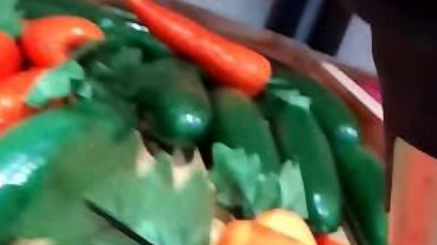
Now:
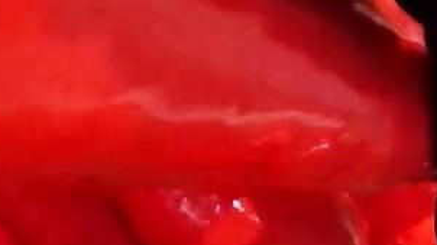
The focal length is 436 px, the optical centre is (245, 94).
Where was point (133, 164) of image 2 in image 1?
out of view
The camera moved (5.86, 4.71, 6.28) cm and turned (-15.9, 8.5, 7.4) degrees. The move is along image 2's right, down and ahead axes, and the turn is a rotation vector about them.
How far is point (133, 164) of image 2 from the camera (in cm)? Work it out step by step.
Match in image 1: out of view, so can't triangulate
Depth by eye ~ 7.0 cm
